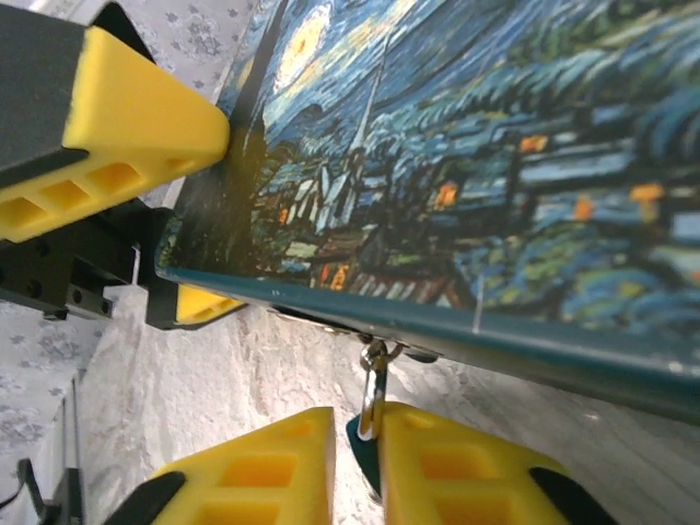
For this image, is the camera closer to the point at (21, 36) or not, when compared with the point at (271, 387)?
yes

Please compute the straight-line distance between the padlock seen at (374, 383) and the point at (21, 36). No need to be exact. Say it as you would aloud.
one hundred seventeen millimetres

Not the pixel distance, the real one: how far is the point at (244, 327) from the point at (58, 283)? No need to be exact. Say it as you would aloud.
one hundred millimetres

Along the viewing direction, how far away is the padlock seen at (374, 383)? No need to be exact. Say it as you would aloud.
ninety millimetres

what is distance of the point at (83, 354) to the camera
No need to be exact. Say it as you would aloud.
five hundred seventy-nine millimetres

